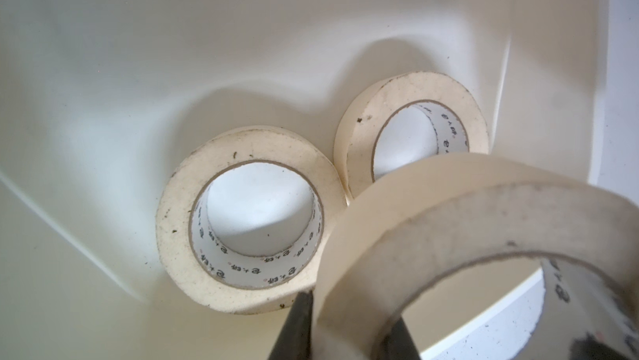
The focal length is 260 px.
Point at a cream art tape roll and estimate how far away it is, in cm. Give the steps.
Location: (238, 283)
Endpoints: (209, 307), (284, 130)
Span in pixels = sqrt((284 - 209)^2 + (307 - 130)^2) = 192 px
True span: about 11.3 cm
Distance from the camera = focal length * true span / span in pixels = 260 * 11.3 / 192 = 15.3 cm
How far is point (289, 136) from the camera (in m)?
0.159
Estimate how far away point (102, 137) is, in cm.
16.2
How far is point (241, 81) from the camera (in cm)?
17.8
